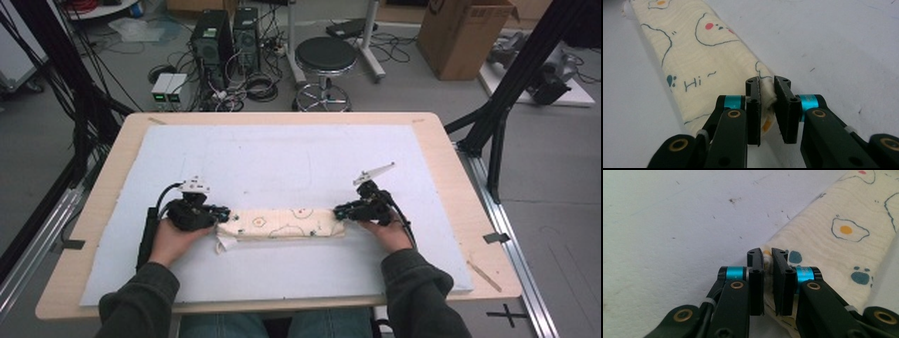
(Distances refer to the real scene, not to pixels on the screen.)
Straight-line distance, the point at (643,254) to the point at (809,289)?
11.8 cm

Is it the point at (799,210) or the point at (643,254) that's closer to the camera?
the point at (643,254)

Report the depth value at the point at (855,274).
11.1 cm

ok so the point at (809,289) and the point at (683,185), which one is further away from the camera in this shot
the point at (683,185)

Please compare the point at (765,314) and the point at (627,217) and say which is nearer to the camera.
the point at (765,314)

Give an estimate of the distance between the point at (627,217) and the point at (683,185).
5.9 cm

